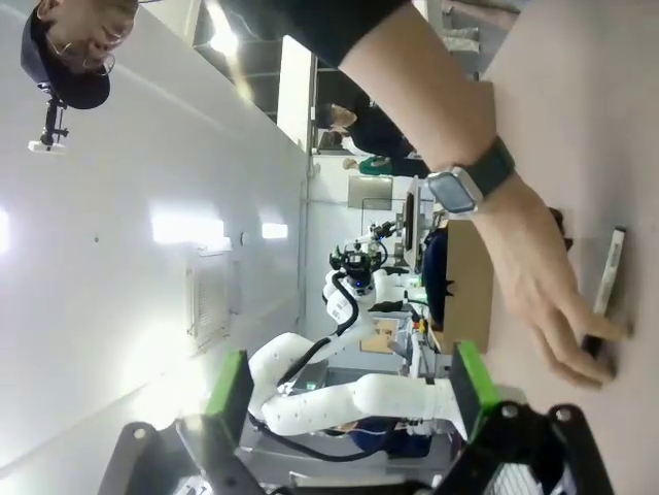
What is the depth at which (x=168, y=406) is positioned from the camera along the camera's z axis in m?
2.333

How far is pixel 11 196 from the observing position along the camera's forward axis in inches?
44.16

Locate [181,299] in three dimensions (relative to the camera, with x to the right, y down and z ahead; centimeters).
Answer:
(-108.1, 32.7, 255.6)

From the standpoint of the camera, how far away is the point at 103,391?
171.5cm

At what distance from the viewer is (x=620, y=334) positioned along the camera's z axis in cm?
21.7

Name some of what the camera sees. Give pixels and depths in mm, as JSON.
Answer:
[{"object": "marker pen", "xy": [611, 271], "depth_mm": 239}]

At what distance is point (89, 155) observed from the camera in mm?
1557

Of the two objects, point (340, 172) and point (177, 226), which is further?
point (340, 172)

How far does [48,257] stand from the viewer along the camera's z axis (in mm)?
1362

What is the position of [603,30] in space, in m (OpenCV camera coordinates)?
(0.235, -0.192, 0.215)

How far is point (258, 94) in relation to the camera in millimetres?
4999

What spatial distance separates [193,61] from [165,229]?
1254 mm

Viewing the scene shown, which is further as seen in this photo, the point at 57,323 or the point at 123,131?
the point at 123,131

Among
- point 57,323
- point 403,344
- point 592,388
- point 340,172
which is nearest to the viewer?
point 592,388

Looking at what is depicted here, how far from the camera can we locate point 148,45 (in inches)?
72.53

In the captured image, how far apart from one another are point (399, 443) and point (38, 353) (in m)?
2.684

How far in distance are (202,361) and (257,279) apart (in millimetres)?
1331

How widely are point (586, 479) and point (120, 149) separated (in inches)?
87.46
